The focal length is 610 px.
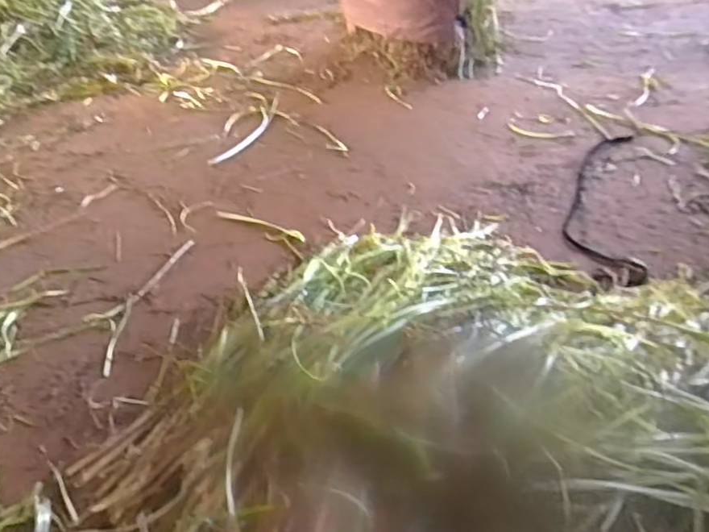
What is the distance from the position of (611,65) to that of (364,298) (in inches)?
50.00

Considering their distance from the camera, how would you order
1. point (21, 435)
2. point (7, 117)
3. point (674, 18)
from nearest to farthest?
point (21, 435), point (7, 117), point (674, 18)

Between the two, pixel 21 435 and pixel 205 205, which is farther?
pixel 205 205

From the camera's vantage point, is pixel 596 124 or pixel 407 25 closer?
pixel 596 124

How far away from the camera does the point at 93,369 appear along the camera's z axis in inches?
35.72

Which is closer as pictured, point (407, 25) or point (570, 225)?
point (570, 225)

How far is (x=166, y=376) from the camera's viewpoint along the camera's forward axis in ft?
2.885

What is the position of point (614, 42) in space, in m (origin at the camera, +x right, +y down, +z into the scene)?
(0.777, -0.672, 1.900)

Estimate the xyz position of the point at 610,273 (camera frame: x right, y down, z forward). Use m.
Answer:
(0.429, 0.013, 1.063)

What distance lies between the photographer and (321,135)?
1.479 metres

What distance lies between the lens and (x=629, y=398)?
2.405 ft

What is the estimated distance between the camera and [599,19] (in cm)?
206.2

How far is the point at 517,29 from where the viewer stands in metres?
1.999

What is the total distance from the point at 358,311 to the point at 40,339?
0.530m

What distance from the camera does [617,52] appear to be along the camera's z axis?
181.9 cm

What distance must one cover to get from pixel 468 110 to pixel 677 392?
965 millimetres

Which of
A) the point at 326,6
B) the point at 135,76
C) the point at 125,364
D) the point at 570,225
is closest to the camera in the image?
the point at 125,364

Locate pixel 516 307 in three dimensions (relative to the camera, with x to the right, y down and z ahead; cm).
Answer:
(23.5, 6.0, 90.8)

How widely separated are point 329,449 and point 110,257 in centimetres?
64.9

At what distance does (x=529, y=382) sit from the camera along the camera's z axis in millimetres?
740

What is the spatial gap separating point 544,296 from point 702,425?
11.80 inches

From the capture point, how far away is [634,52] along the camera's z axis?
183.2 centimetres

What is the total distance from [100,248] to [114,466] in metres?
0.501
